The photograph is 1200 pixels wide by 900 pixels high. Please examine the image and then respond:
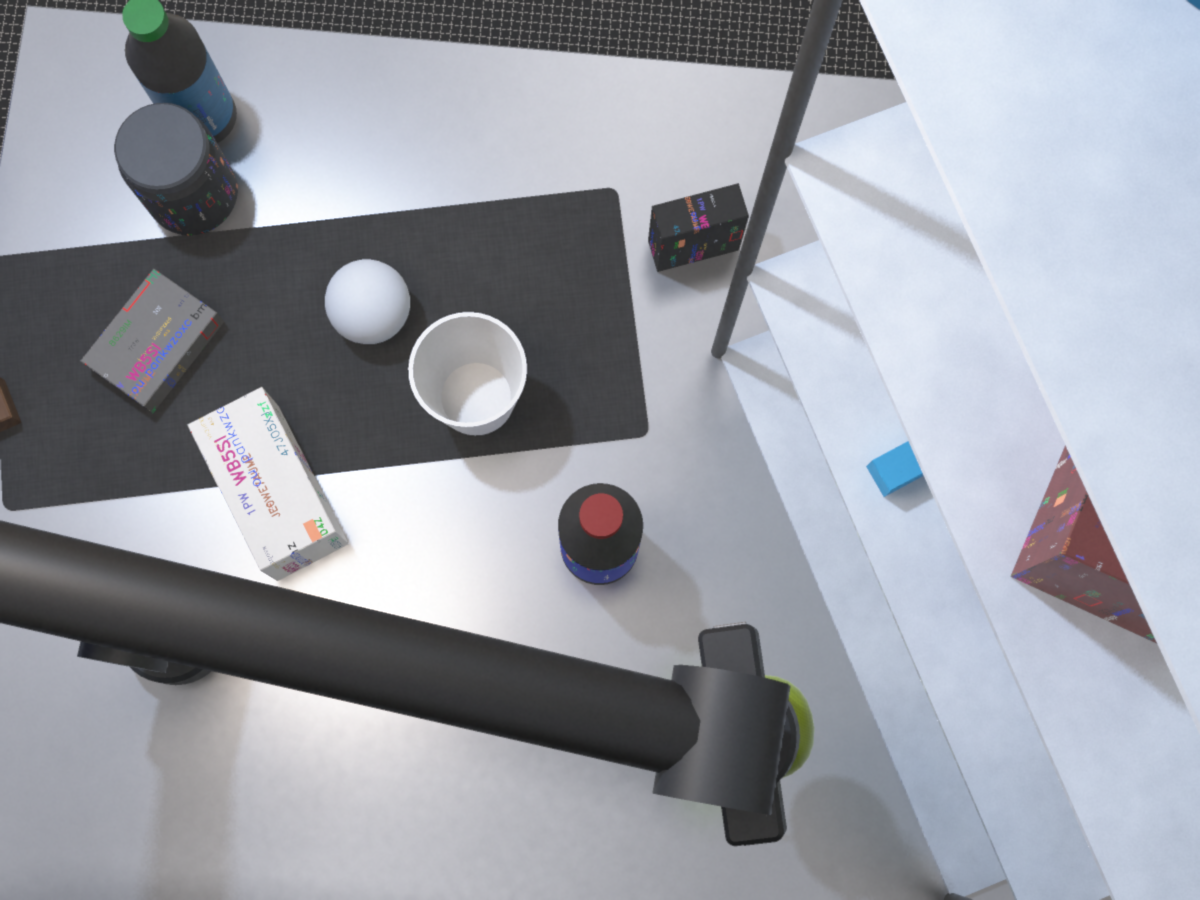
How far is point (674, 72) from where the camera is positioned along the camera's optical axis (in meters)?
1.33

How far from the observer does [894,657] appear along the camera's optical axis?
123.2 centimetres

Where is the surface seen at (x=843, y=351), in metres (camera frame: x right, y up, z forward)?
(0.163, 0.066, 1.061)

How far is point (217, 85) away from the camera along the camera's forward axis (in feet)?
4.12

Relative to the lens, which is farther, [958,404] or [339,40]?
[339,40]

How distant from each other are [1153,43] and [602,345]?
26.65 inches

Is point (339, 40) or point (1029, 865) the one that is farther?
point (339, 40)

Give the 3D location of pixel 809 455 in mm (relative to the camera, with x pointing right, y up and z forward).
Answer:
(167, -4, 1263)

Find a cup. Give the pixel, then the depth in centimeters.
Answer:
[468,372], 127.4 centimeters

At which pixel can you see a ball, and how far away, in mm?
(367, 301), 1221 mm

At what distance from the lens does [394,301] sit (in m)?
1.23

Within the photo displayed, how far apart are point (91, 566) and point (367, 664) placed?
13.7 cm

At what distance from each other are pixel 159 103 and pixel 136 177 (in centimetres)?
6.2

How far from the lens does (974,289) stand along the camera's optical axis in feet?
2.79

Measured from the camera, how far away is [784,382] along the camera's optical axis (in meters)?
1.27

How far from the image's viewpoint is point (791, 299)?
1068 mm

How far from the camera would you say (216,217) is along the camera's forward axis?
127.9 cm

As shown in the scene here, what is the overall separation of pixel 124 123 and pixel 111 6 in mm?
884
